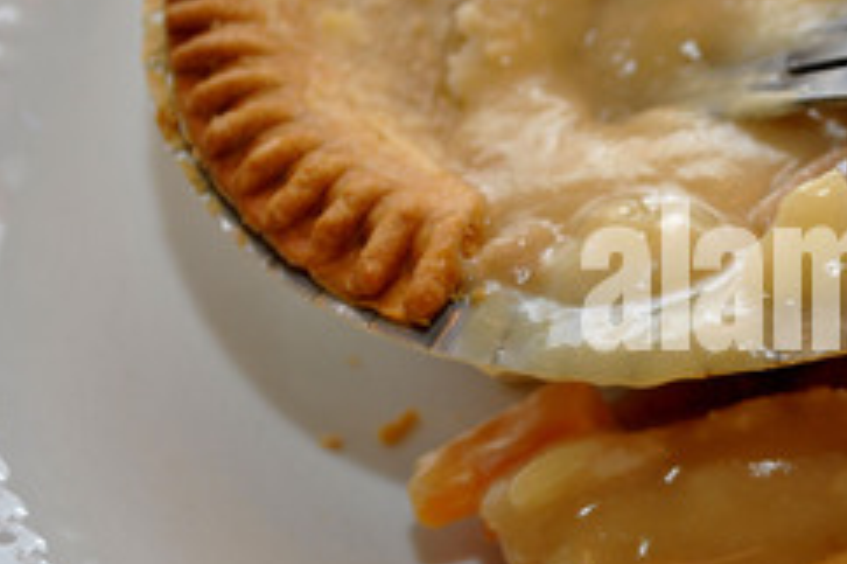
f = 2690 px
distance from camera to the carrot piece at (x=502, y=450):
25 cm
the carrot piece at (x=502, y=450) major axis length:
2 cm
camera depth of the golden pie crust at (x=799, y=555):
23 cm
